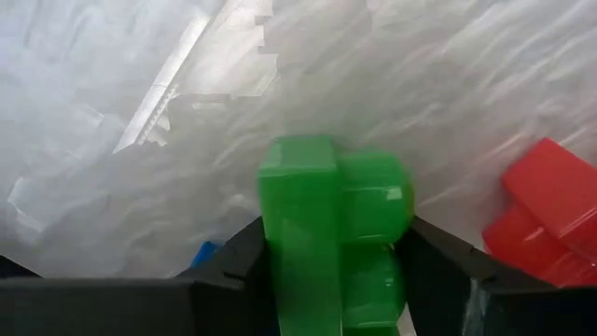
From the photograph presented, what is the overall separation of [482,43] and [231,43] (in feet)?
0.25

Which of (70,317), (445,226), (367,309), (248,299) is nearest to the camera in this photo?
(70,317)

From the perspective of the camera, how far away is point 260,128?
0.10 meters

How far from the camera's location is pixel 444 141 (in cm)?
10.3

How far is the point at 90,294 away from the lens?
0.04 m

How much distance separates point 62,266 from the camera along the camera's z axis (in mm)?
131

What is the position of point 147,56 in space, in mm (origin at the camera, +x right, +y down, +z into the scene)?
(-49, -37, 96)

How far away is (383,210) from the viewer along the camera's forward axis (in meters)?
0.08

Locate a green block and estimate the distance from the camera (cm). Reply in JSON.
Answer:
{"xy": [331, 234], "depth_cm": 7.8}

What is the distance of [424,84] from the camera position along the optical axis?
9.6 cm

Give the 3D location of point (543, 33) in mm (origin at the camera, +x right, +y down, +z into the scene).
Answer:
(72, -41, 89)

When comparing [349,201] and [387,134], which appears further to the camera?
[387,134]

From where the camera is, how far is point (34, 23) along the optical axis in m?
0.09

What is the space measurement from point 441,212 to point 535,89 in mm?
50

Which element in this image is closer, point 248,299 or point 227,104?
point 248,299

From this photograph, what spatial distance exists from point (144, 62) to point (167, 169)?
0.04 m

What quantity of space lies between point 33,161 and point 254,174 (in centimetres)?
8.3

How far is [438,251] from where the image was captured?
0.232 ft
